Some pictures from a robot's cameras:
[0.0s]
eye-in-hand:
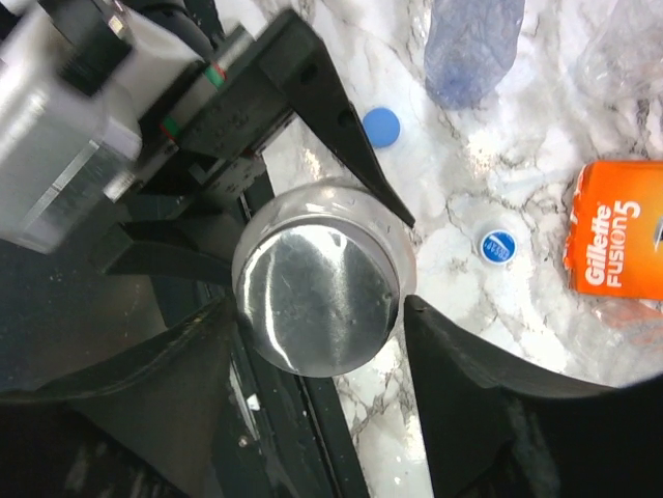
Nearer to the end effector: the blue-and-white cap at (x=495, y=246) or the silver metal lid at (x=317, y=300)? silver metal lid
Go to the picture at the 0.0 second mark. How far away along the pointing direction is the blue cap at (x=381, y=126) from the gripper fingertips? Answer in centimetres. 22.5
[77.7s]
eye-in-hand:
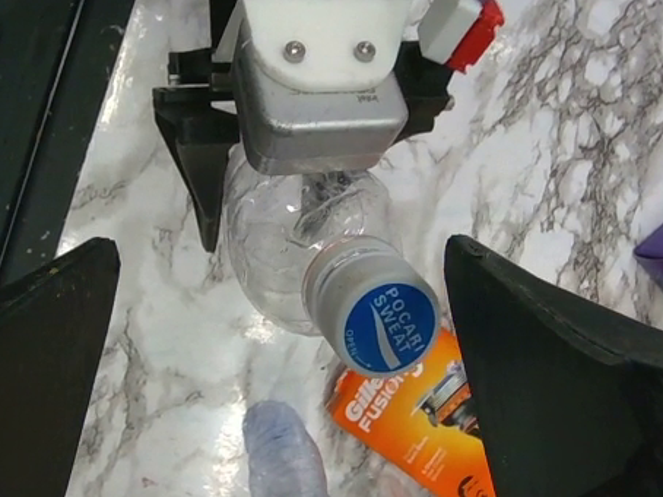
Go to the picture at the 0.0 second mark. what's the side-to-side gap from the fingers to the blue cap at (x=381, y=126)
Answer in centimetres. right: 4.8
